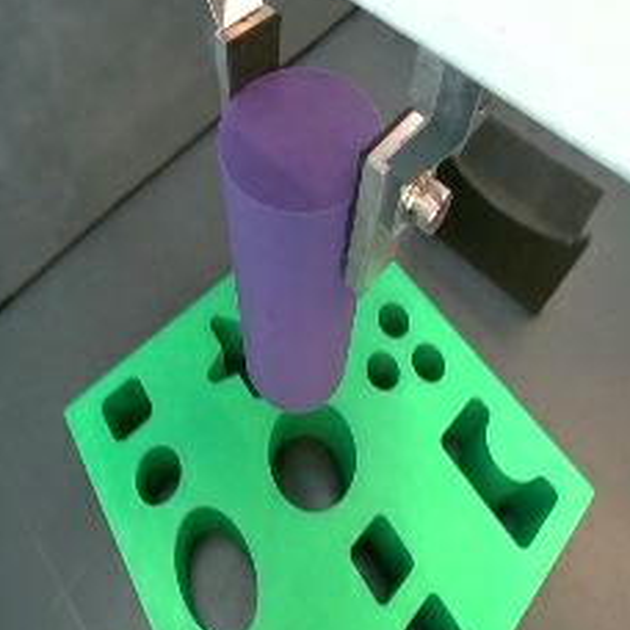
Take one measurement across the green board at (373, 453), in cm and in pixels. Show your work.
True size ~ 28.9 cm
Endpoints: (81, 453), (559, 453)
Apparent size = 559 - 81 = 478 px
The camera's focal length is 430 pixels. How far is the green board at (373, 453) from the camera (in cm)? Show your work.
Depth = focal length * true size / apparent size = 430 * 28.9 / 478 = 26.0 cm
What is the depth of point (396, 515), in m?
0.244
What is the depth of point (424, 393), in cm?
27.6
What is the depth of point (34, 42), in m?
0.356
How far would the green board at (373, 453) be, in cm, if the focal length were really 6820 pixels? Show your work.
Depth = focal length * true size / apparent size = 6820 * 28.9 / 478 = 412.3 cm
